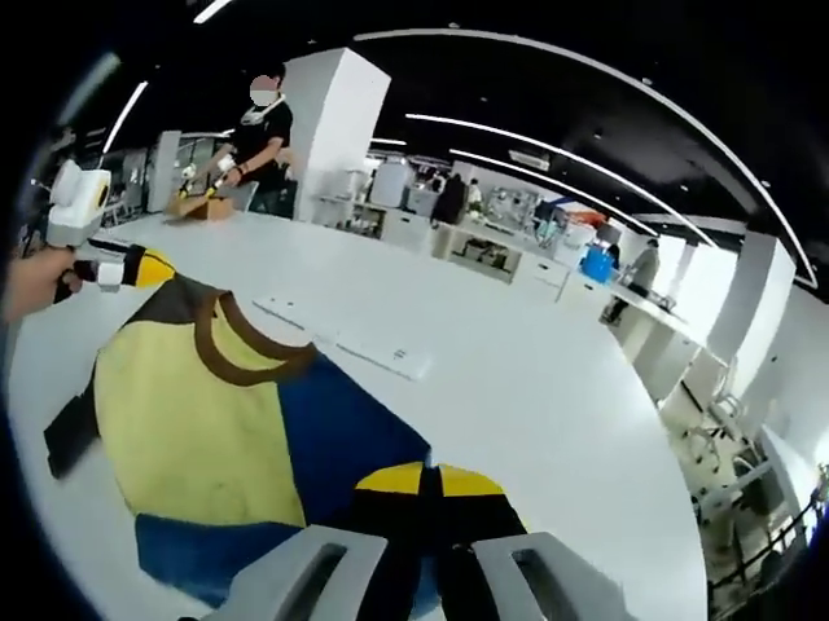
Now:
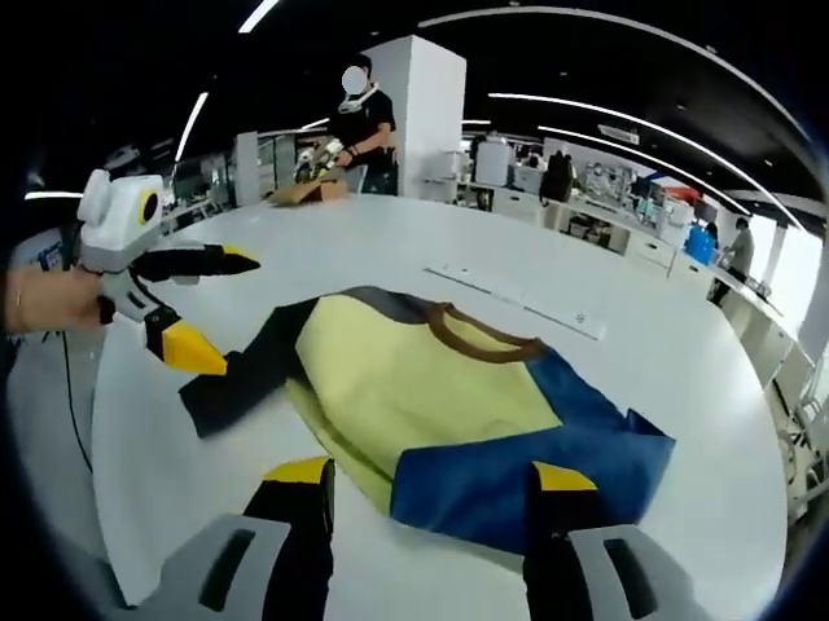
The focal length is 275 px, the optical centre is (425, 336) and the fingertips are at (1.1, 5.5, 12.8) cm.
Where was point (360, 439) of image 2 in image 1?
[126, 493]
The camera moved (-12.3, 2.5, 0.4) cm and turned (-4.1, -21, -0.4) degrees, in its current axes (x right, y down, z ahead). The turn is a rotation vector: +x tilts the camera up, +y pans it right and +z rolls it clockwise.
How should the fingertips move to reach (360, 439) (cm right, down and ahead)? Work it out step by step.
Match in image 1: (126, 493)
Lens distortion: too large to triangulate
Depth ≈ 17.6 cm
Right of the camera ≈ -4.4 cm
Down from the camera ≈ 7.1 cm
From the fingertips = (right, down, depth) - fingertips = (-4.4, 7.1, 17.6) - (1.1, 5.5, 12.8) = (-5.5, 1.6, 4.8) cm
Would the fingertips close on that exact spot? no
